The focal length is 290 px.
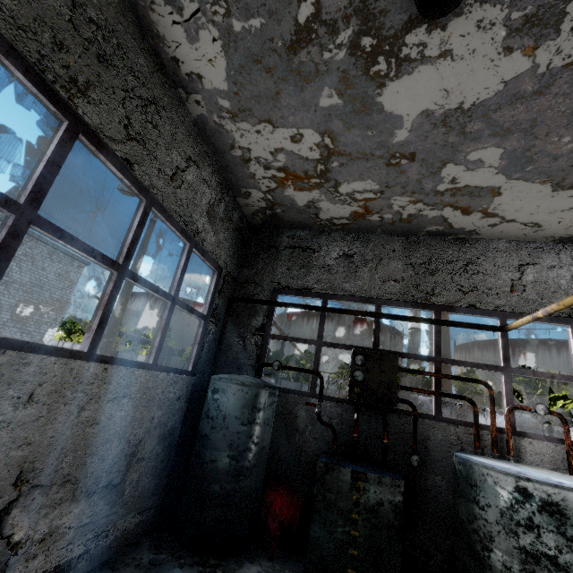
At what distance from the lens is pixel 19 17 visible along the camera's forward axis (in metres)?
2.51

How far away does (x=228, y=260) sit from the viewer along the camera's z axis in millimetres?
7086

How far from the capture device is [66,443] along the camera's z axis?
3.34 meters

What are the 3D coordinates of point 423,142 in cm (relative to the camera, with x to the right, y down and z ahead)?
(228, -240, 479)

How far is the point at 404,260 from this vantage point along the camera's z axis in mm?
7145

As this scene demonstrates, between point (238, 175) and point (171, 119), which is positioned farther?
point (238, 175)

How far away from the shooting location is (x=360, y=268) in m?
7.28

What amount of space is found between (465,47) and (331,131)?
1996 mm

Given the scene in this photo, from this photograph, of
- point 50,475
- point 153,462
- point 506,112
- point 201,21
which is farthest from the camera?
point 153,462

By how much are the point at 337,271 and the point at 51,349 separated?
5.85 metres

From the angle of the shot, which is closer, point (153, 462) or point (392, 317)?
point (153, 462)

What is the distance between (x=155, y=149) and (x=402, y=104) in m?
3.73

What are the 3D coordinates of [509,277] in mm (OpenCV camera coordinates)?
(5095, -194, 6535)

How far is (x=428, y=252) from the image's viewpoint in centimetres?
710

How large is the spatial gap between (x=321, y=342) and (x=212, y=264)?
3.12 m

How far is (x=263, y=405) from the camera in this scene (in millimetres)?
5430

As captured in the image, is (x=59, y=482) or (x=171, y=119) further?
(x=171, y=119)

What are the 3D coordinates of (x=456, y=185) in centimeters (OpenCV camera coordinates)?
(328, -195, 555)

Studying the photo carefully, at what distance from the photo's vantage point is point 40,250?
81.7ft

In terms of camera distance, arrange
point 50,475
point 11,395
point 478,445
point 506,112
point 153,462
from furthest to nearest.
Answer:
point 478,445 > point 153,462 > point 506,112 > point 50,475 > point 11,395

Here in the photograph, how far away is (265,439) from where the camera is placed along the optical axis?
540 centimetres

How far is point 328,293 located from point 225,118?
4352 millimetres

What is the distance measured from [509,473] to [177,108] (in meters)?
7.35
